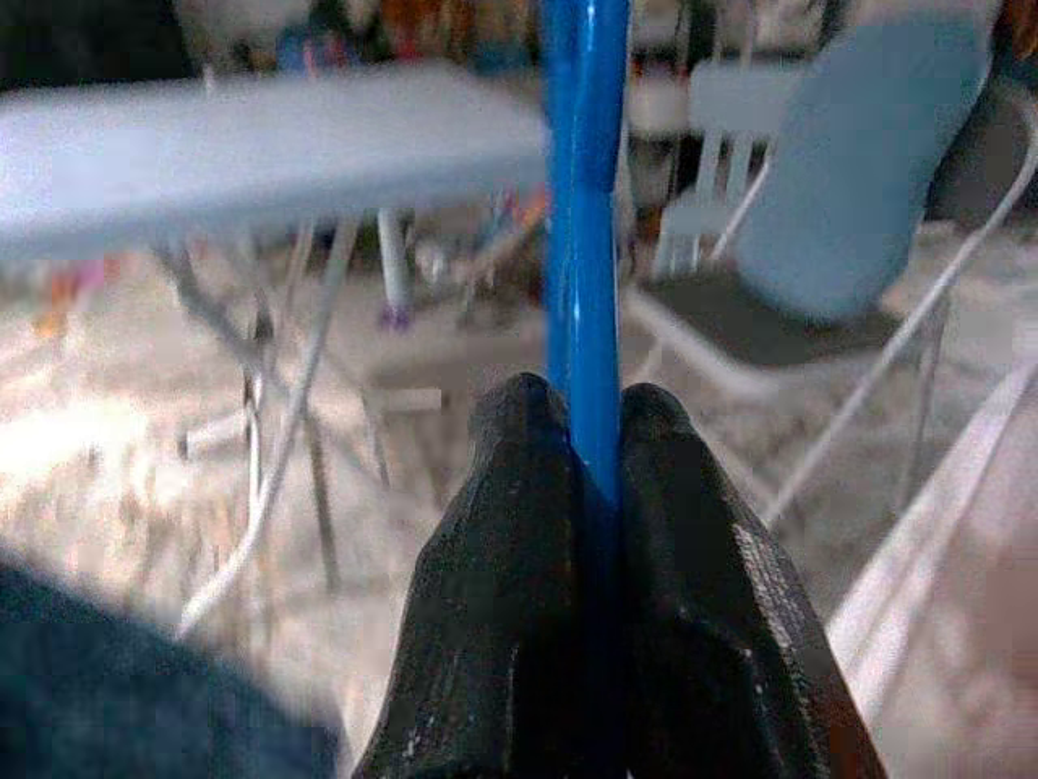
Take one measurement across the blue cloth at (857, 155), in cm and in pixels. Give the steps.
Actual size ≈ 21.0 cm
Edges: (784, 123), (927, 185)
Size in the image = √((927 − 784)² + (185 − 123)²) = 156 px
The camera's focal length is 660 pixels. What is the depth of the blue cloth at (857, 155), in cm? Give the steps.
Distance = focal length × actual size ÷ size in the image = 660 × 21.0 ÷ 156 = 88.8 cm
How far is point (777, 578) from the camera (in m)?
0.06
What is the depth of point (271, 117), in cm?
85.2
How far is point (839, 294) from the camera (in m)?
0.86
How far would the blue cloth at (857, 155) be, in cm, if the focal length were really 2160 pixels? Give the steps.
Distance = focal length × actual size ÷ size in the image = 2160 × 21.0 ÷ 156 = 290.8 cm
